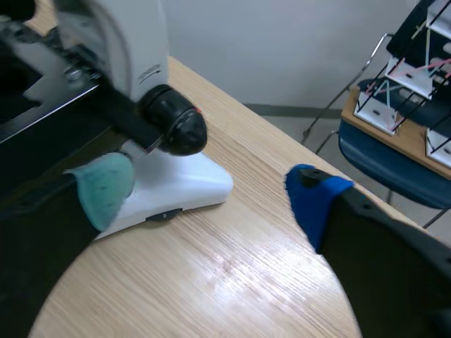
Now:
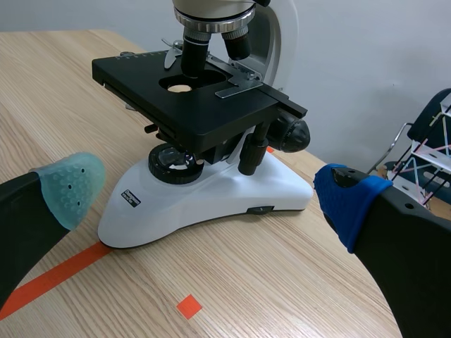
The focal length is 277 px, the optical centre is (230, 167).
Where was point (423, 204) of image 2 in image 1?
[392, 132]
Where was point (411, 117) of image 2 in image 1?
[394, 25]
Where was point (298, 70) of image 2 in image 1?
out of view
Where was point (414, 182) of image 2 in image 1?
[386, 105]
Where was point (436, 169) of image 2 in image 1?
[411, 91]
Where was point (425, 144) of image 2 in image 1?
[404, 61]
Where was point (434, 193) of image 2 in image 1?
[407, 116]
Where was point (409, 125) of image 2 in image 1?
[390, 37]
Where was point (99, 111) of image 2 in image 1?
out of view
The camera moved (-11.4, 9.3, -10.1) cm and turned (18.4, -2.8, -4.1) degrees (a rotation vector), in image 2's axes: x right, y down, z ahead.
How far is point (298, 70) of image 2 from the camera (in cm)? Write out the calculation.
In image 1: out of view, so can't triangulate
Estimated depth ≈ 148.9 cm
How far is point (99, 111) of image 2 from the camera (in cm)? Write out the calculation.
In image 1: out of view, so can't triangulate
Estimated depth ≈ 51.0 cm
